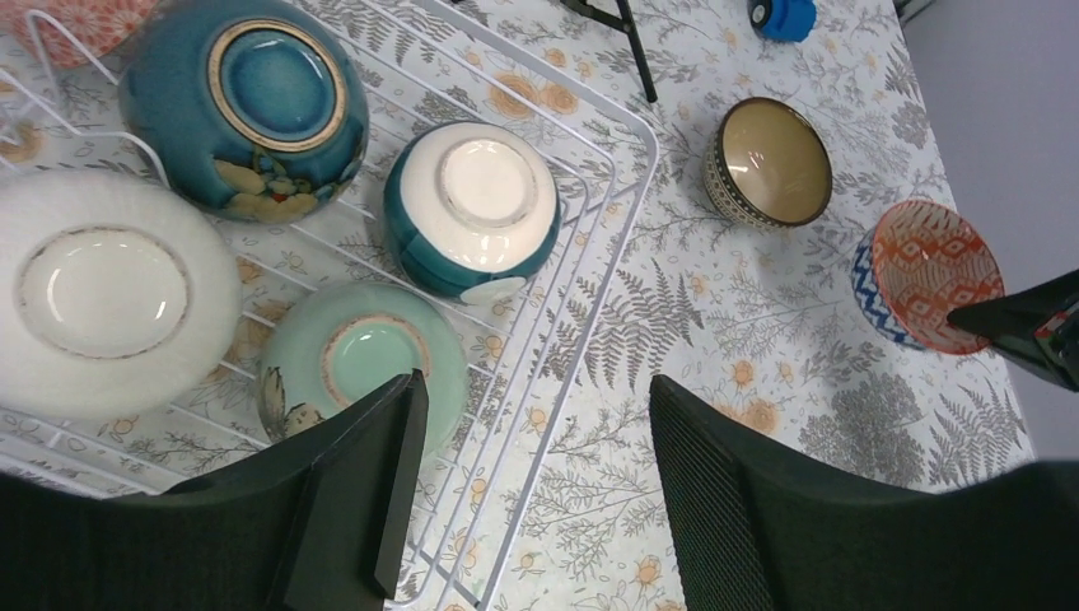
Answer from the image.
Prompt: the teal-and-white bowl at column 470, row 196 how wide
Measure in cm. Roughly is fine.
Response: 10 cm

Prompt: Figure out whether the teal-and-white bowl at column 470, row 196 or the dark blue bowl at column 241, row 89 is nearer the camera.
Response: the dark blue bowl

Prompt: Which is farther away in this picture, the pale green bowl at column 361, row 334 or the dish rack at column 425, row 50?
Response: the dish rack

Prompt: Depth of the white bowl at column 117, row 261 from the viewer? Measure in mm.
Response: 218 mm

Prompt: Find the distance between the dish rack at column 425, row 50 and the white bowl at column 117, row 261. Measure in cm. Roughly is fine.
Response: 28 cm

